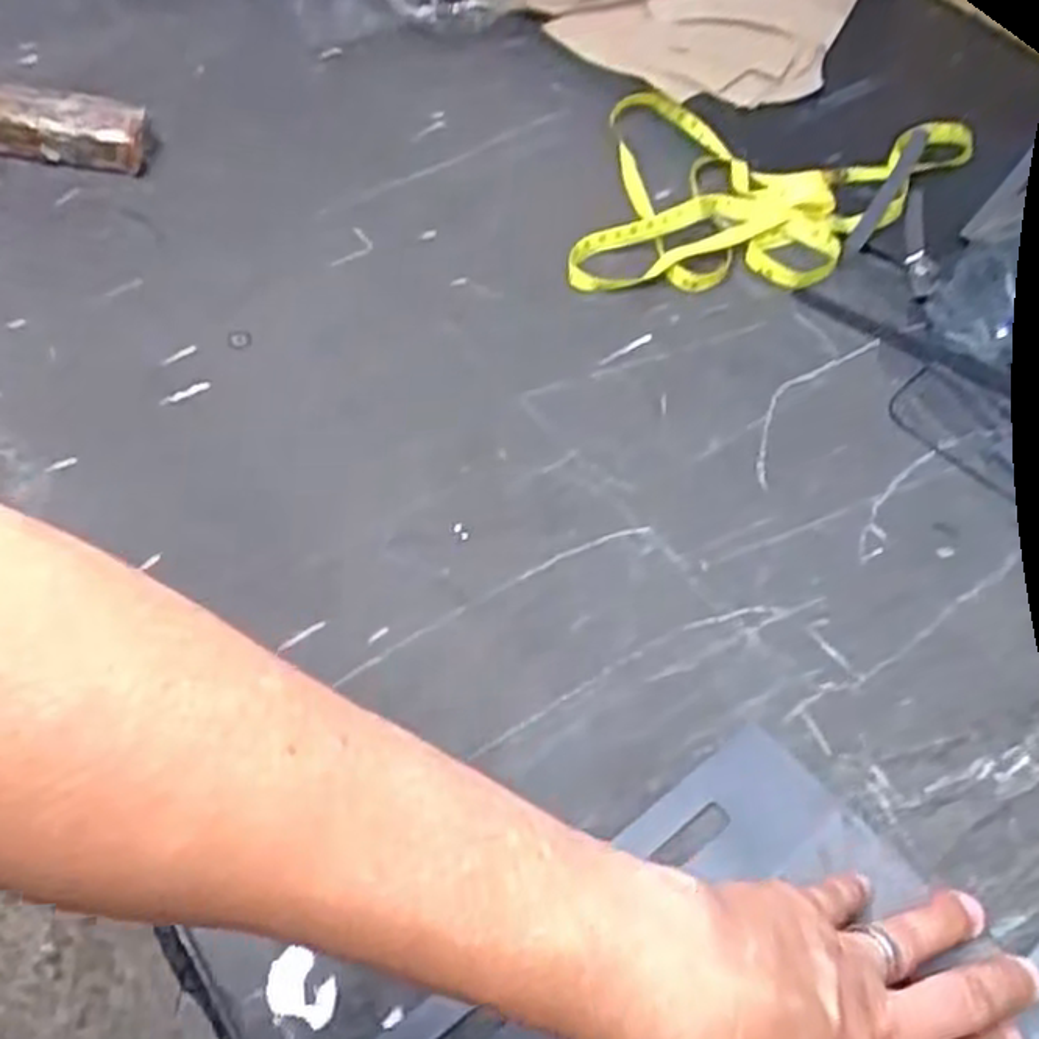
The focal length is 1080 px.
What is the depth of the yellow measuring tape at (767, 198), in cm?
69.4
